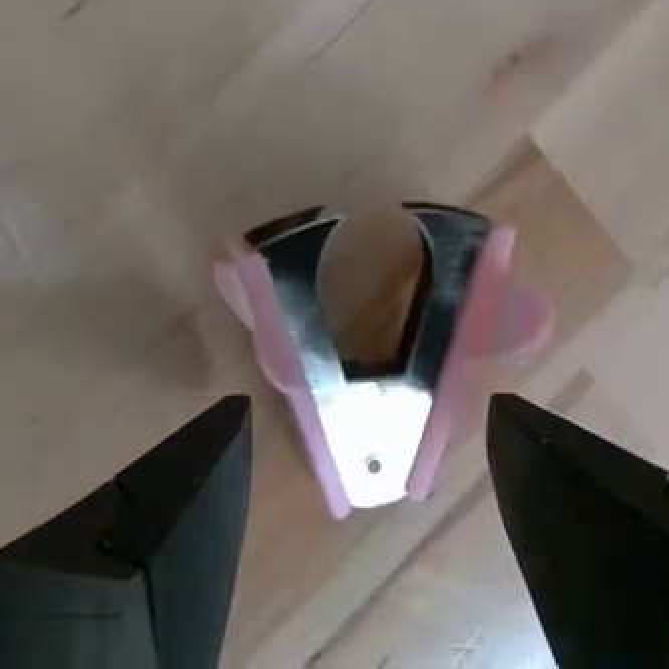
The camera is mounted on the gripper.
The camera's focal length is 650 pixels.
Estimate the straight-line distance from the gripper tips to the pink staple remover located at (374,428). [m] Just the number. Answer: 0.006
